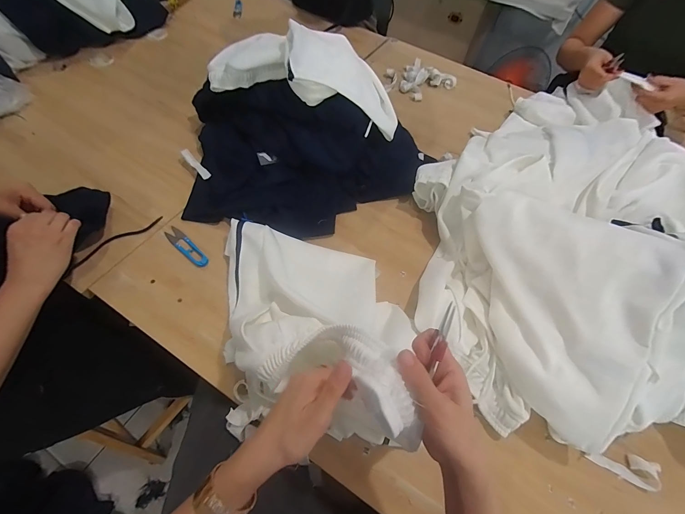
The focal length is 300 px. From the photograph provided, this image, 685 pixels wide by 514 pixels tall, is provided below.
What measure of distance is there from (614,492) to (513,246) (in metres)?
0.376

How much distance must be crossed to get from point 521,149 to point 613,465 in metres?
0.563

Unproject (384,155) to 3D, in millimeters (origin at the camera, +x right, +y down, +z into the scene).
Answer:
(94, -229, 689)

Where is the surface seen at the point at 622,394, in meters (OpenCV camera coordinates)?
(0.362, 0.177, 0.399)

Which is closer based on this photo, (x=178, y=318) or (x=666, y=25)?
(x=178, y=318)

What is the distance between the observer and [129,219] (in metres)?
0.618

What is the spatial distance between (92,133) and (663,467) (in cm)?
122.7

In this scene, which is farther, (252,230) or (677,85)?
(677,85)

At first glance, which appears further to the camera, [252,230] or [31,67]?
[31,67]

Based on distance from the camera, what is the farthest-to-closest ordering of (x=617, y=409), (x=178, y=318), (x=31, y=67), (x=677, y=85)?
(x=31, y=67) → (x=677, y=85) → (x=178, y=318) → (x=617, y=409)

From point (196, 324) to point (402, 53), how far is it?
1.052 metres

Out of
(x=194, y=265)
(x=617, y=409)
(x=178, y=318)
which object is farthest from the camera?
(x=194, y=265)

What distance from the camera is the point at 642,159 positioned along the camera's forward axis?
53.0 cm

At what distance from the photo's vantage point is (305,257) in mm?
555

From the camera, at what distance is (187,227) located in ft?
2.003

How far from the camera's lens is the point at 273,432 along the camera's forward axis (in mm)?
276

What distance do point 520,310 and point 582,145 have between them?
386mm

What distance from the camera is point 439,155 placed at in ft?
2.530

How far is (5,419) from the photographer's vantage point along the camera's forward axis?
0.432 meters

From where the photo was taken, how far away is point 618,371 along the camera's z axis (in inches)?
15.76

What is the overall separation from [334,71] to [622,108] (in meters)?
0.768

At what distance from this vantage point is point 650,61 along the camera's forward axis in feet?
2.868

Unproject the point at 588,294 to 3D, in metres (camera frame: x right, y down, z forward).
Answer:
(0.334, 0.051, 0.420)
